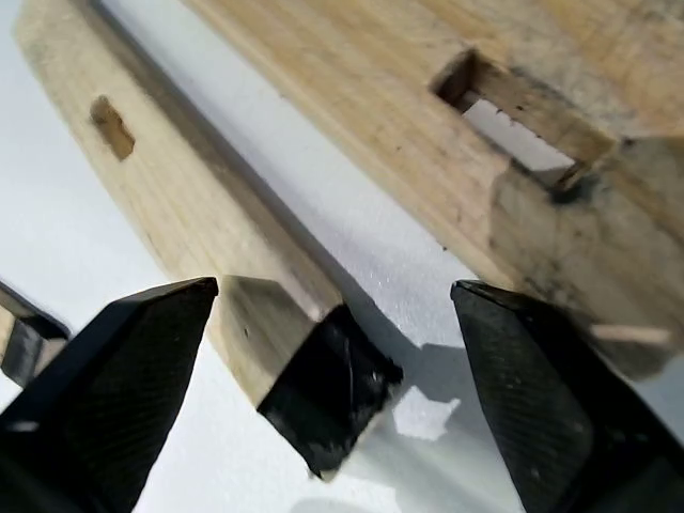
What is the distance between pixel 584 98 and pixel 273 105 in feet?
0.335

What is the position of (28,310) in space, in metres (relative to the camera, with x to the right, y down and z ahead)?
(-0.146, 0.017, 0.150)

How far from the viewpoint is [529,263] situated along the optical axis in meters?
0.083

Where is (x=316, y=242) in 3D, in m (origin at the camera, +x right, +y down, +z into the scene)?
(-0.009, -0.011, 0.115)

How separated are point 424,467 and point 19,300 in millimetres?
193

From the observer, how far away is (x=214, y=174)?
4.50 inches

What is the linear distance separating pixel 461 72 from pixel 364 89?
29 mm

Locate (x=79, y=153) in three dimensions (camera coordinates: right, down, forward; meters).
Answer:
(-0.127, -0.058, 0.155)

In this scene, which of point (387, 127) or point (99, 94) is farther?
point (99, 94)

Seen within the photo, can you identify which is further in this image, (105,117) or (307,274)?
(105,117)

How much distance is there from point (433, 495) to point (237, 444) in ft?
0.218

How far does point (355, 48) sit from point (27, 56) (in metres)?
0.173

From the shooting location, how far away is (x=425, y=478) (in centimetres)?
9.6

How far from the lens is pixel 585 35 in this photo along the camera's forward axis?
0.084 m

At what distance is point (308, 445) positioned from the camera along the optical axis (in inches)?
3.71

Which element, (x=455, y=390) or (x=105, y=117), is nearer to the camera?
(x=455, y=390)

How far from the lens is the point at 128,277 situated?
136mm

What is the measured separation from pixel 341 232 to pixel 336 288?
2.2cm

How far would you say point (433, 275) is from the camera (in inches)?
4.00

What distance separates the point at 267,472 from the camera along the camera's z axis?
11.0 centimetres

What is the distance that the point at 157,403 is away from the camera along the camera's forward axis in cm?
7.1
